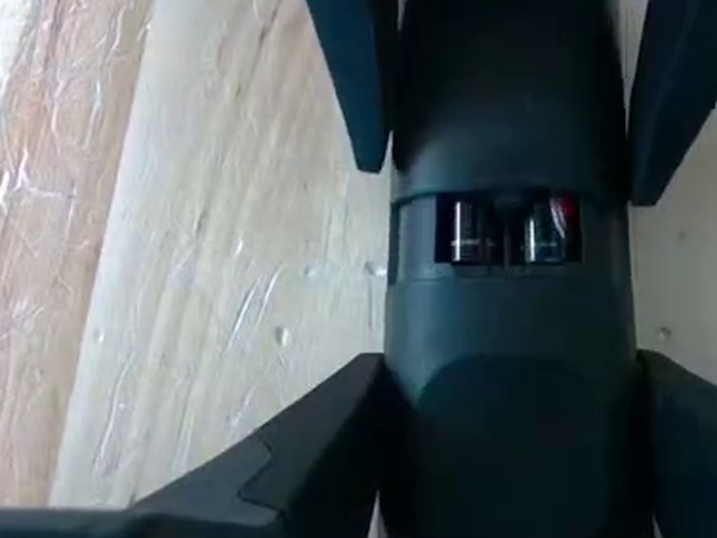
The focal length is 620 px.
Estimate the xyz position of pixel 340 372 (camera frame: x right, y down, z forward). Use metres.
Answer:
(-0.002, 0.016, 0.097)

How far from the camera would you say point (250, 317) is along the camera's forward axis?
0.404ft

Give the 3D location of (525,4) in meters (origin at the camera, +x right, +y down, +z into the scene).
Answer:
(0.027, -0.043, 0.098)

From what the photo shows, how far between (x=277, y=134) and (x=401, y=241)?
4.7 cm

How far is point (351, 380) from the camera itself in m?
0.093

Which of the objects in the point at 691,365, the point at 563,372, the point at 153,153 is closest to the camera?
the point at 563,372

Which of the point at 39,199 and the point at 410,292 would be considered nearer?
the point at 410,292

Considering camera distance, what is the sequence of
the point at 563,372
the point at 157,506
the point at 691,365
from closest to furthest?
the point at 157,506 < the point at 563,372 < the point at 691,365

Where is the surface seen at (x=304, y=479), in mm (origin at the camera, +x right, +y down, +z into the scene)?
(-6, 22, 66)

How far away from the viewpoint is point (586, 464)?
0.082m

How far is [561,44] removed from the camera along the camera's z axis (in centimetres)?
9.7

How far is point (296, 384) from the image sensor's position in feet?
0.387

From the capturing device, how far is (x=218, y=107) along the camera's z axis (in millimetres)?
137

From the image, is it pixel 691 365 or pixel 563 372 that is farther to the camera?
pixel 691 365

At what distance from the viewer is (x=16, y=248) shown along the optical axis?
0.135 metres

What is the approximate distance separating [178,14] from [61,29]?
1.04 inches

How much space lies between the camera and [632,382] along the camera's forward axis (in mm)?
88

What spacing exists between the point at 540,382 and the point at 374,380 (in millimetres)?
25

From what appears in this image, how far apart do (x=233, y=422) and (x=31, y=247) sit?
56 mm

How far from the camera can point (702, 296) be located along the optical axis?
0.358 ft

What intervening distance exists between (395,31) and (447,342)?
5.1 cm

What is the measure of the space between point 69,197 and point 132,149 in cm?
1.6
